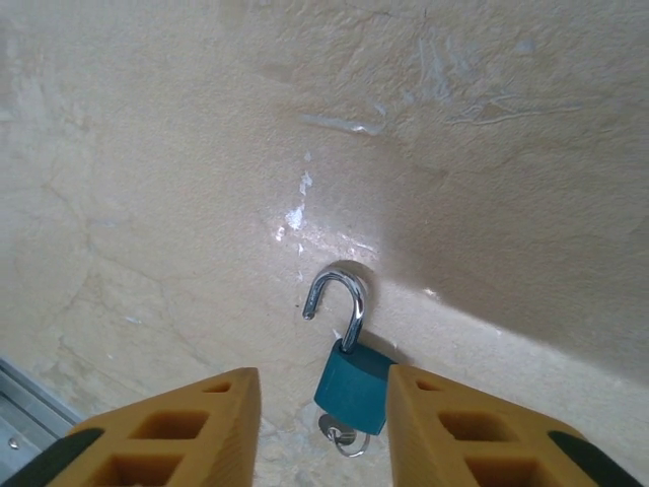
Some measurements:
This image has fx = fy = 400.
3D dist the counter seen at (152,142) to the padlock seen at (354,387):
11 centimeters
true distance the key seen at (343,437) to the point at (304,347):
4 centimeters
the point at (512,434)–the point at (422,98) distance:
7 centimeters
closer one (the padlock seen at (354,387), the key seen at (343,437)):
the padlock
